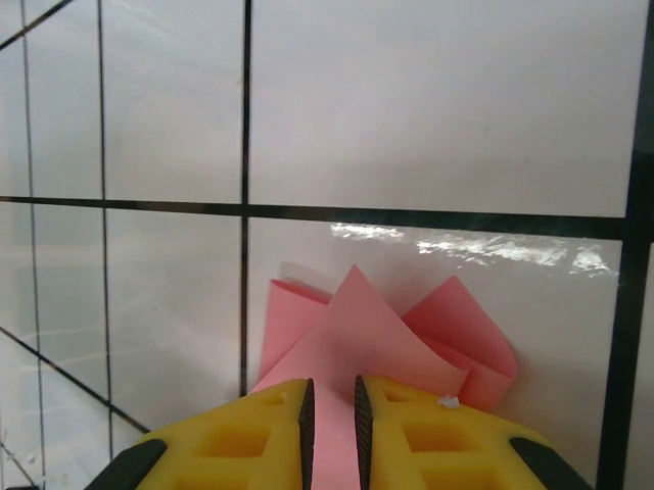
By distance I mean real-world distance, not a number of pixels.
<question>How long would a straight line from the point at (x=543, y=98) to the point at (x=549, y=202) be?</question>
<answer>2.0 cm</answer>
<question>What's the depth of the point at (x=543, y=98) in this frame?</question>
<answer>7.5 cm</answer>
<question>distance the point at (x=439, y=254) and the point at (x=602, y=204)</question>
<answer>3.2 cm</answer>
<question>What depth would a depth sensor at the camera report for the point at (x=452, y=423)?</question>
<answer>6.8 cm</answer>
